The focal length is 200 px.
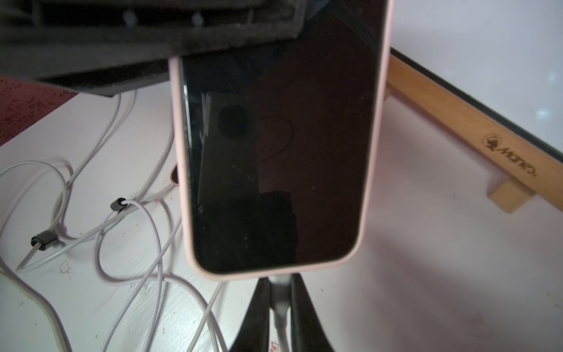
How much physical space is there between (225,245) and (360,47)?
85 millimetres

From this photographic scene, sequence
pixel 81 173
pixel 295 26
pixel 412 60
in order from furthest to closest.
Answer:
pixel 81 173
pixel 412 60
pixel 295 26

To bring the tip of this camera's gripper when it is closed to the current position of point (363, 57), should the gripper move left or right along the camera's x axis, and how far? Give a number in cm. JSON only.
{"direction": "right", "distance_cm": 3.1}

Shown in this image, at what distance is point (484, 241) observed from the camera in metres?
0.16

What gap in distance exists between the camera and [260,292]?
8.0cm

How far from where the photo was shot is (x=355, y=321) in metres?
0.15

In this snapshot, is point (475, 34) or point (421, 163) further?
point (421, 163)

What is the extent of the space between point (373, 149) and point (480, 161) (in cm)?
19.3

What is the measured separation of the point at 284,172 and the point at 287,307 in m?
0.06

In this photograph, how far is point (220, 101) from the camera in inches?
2.67

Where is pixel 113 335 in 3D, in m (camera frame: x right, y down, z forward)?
(-0.153, 0.140, 0.183)

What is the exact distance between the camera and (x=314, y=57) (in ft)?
0.23

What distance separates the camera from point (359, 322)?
0.15m

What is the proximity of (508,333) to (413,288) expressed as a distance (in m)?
0.06

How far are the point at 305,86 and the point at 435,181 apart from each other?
0.620 feet

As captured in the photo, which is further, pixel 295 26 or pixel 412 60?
pixel 412 60

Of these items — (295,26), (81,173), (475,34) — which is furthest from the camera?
(81,173)

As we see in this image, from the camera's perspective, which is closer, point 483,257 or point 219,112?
point 219,112

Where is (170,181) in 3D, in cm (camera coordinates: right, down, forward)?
(-13.8, 0.9, 25.2)

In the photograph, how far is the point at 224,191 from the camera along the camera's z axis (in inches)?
2.89

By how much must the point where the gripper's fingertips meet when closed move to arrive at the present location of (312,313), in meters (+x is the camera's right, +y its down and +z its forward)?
(0.011, -0.005, -0.026)

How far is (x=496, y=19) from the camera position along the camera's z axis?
14.3 cm

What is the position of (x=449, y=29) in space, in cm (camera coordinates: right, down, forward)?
(14.4, -11.2, 16.5)

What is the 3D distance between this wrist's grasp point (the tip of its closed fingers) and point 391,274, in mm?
120

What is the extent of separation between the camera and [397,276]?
0.535 ft

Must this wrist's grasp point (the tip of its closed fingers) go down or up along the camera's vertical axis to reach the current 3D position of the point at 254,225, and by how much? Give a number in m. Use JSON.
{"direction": "up", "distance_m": 0.032}

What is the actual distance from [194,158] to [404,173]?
0.20m
